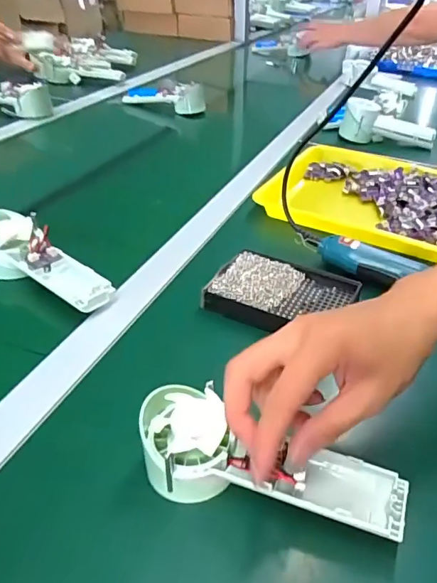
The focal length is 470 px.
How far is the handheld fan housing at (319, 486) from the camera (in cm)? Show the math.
Edge pixels: (138, 432), (407, 481)
Real size: about 17.9 cm
Size in the image = sqrt((407 - 138)^2 + (481 - 432)^2) = 273 px
Distance = focal length * real size / size in the image = 470 * 17.9 / 273 = 30.8 cm
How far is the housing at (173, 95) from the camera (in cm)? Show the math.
Edge pixels: (121, 99), (205, 99)
Real size: about 17.5 cm
Size in the image = 205 - 121 = 84 px
Distance = focal length * real size / size in the image = 470 * 17.5 / 84 = 97.9 cm
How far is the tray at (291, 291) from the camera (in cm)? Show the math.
Edge pixels: (224, 264), (356, 301)
Real size: about 13.9 cm
Size in the image = sqrt((356 - 224)^2 + (301 - 264)^2) = 137 px
Distance = focal length * real size / size in the image = 470 * 13.9 / 137 = 47.7 cm
